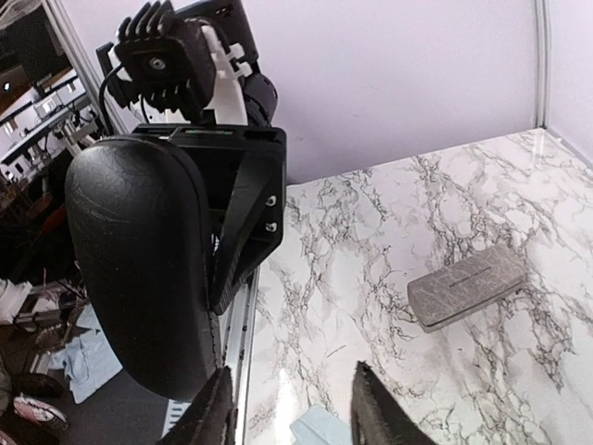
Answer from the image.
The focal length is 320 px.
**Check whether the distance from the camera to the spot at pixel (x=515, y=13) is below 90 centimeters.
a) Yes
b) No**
a

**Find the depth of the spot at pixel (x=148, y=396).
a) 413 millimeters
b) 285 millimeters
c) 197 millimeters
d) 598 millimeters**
a

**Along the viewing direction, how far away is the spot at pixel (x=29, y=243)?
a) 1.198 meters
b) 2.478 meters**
b

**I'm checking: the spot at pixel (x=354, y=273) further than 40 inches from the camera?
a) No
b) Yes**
a

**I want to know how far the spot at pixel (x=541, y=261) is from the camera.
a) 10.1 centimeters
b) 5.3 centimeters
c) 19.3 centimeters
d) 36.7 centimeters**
d

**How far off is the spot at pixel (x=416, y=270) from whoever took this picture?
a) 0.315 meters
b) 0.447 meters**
b

